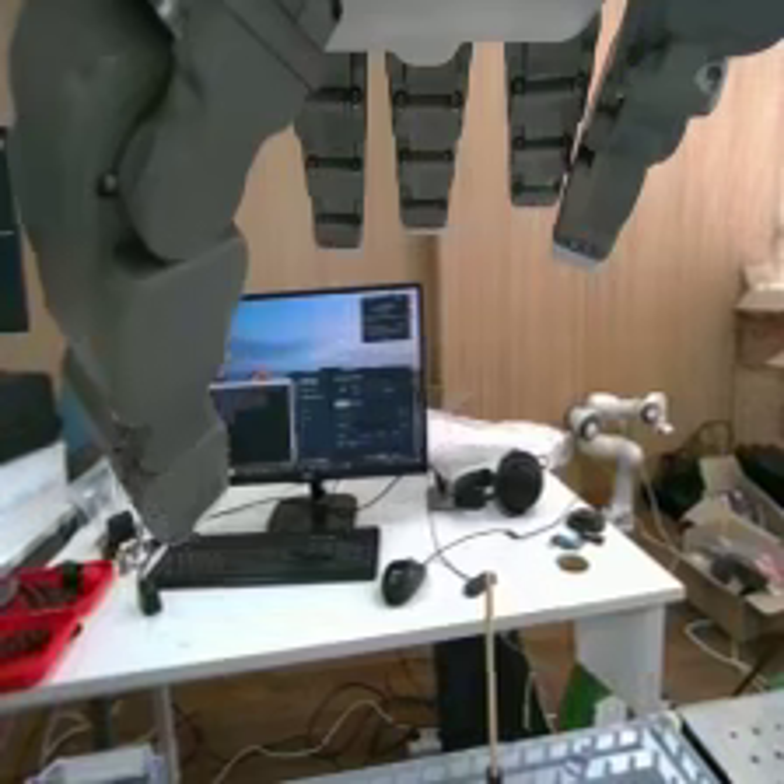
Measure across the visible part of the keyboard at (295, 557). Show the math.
Physical size ~ 43.5 cm
Opposite edges: (158, 563), (375, 555)
Apparent size = sqrt((375 - 158)**2 + (563 - 555)**2) = 217 px
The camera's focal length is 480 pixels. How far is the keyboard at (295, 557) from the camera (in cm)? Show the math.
Depth = focal length * physical size / apparent size = 480 * 43.5 / 217 = 96.2 cm
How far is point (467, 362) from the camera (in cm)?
266.3
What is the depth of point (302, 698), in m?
1.815
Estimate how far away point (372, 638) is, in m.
0.751
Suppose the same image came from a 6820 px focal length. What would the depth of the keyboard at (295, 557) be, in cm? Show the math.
Depth = focal length * physical size / apparent size = 6820 * 43.5 / 217 = 1367.1 cm
